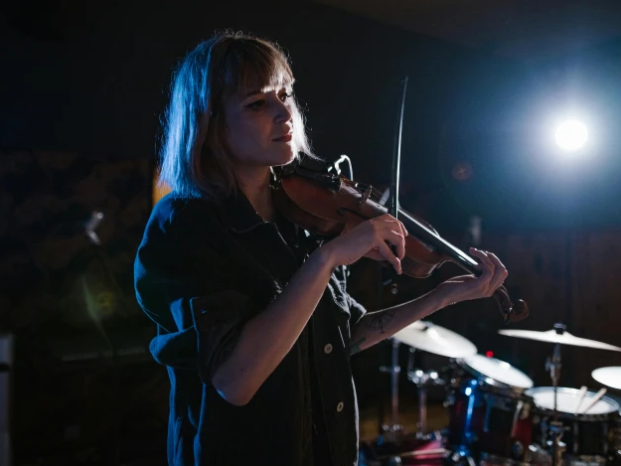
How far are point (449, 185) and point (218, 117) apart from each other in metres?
4.69

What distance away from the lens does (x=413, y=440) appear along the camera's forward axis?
10.9 ft

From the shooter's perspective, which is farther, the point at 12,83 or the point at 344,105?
the point at 344,105

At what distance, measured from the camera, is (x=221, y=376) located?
917 millimetres

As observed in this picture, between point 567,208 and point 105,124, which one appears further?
point 567,208

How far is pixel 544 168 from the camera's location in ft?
17.6

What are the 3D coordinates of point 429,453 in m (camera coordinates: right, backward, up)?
(0.73, -3.12, -1.34)

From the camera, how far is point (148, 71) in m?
3.99

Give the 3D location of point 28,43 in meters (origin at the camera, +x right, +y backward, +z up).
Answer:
(-1.97, -3.65, 1.32)

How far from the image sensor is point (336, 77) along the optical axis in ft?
15.8

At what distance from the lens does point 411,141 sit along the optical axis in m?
5.33

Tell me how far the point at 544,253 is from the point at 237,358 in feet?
15.4

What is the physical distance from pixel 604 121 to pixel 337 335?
16.3 ft

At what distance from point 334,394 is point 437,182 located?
4.60m

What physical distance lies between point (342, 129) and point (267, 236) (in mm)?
3835

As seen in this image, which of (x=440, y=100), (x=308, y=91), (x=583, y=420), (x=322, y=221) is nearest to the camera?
(x=322, y=221)

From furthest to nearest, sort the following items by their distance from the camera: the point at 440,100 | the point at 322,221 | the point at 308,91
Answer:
the point at 440,100, the point at 308,91, the point at 322,221

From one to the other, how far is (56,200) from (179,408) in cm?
314

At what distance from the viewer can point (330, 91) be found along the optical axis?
15.7ft

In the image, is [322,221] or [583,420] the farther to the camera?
[583,420]

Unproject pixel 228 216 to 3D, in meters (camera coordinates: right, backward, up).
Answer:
(-0.18, -1.12, 0.04)

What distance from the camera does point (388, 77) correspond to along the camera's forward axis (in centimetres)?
510

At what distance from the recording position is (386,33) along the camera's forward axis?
5069mm
